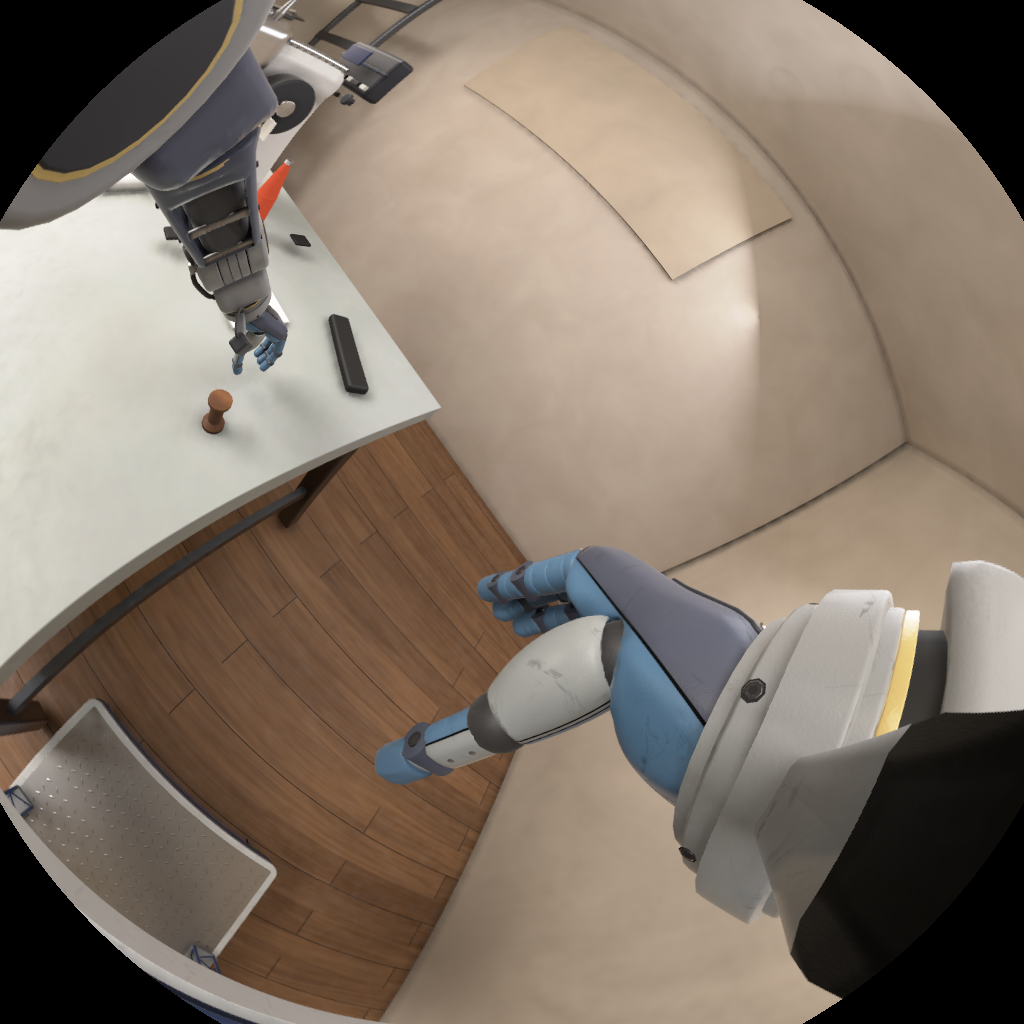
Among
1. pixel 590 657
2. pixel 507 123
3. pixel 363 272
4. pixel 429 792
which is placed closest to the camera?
pixel 590 657

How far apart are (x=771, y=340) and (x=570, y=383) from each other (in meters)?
1.06

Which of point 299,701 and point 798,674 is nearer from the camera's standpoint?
point 798,674

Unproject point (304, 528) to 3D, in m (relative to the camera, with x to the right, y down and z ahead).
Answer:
(-0.761, 0.060, 1.148)

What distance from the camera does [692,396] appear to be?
1505 mm

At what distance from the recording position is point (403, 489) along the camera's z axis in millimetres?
1653

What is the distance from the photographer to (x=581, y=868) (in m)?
0.71

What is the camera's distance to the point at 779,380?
1302mm

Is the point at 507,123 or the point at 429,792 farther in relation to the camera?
the point at 507,123

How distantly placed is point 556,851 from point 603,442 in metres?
1.82

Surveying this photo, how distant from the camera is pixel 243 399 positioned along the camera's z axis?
404 millimetres

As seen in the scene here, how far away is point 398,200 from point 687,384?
1.95m

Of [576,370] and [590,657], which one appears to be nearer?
[590,657]

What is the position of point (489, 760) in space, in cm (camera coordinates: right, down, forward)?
(-9.8, 108.2, 128.2)

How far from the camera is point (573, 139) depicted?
3.432 ft

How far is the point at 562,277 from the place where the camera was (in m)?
1.45

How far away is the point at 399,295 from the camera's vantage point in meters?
1.73

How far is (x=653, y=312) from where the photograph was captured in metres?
1.40

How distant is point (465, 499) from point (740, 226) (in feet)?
6.83

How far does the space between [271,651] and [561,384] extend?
66.31 inches

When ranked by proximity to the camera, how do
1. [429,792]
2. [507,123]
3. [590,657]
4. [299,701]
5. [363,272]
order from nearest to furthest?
[590,657] → [299,701] → [429,792] → [507,123] → [363,272]

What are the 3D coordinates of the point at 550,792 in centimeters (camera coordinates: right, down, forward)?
(15.2, 110.6, 108.9)

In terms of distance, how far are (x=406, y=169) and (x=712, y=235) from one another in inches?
68.59
